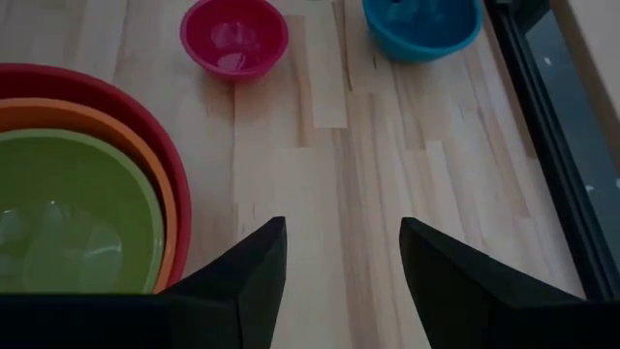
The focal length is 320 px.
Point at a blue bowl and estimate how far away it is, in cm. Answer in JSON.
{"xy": [422, 29], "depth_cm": 44.7}
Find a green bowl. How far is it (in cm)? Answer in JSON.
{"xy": [82, 224], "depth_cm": 27.6}
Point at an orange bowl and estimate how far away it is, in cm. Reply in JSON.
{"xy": [26, 112], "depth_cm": 23.7}
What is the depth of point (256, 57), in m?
0.390
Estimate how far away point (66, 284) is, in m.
0.265
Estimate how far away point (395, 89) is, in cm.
42.0
